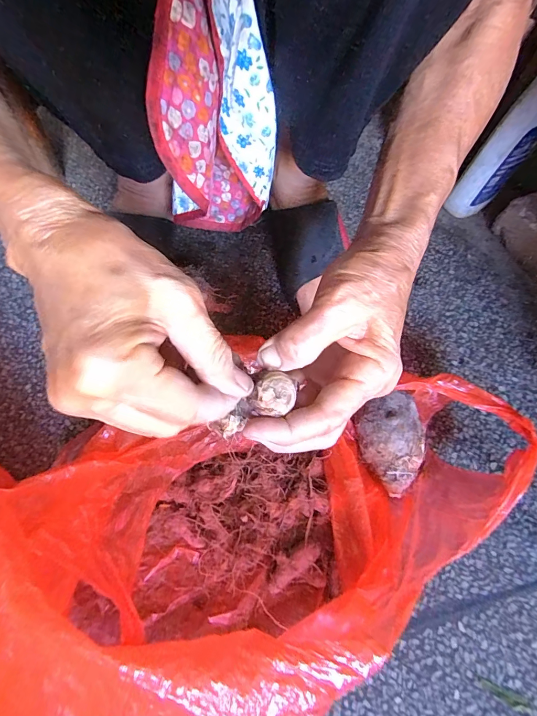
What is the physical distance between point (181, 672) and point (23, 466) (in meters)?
0.26

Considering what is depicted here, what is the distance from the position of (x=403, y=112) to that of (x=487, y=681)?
0.42m

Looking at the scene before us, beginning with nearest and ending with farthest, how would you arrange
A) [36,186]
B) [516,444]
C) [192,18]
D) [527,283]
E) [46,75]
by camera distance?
[36,186] < [192,18] < [46,75] < [516,444] < [527,283]

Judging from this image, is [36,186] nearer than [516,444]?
Yes

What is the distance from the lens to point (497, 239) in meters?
0.46

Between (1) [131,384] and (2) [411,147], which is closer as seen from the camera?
(1) [131,384]

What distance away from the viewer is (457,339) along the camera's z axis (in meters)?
0.41

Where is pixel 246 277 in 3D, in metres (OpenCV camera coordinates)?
(-0.028, -0.100, 0.439)

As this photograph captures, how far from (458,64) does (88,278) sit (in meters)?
0.26

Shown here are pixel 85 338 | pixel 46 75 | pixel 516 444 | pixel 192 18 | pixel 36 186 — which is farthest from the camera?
pixel 516 444

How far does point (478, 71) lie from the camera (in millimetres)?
229

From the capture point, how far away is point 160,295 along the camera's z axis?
6.05 inches

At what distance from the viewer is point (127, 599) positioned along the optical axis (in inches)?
9.43

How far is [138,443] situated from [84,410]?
0.393ft

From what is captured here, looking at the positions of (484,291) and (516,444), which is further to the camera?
(484,291)

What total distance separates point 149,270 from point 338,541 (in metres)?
0.26

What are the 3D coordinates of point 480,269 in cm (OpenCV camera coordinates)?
(25.5, -10.9, 44.6)

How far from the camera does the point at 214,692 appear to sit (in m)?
0.15

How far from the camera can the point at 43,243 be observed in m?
0.14

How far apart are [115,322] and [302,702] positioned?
0.587ft

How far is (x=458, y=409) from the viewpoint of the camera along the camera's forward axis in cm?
37.3

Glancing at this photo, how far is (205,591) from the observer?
11.45 inches

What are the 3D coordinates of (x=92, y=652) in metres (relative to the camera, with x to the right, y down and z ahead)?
(-0.071, 0.118, 0.146)
